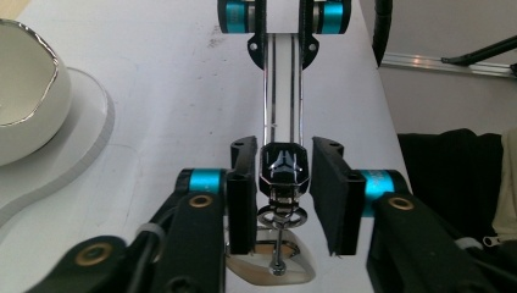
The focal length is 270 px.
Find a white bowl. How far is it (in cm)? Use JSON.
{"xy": [34, 78], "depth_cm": 25.9}
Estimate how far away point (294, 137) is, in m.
0.104
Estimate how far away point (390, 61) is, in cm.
124.5
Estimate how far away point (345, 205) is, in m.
0.076
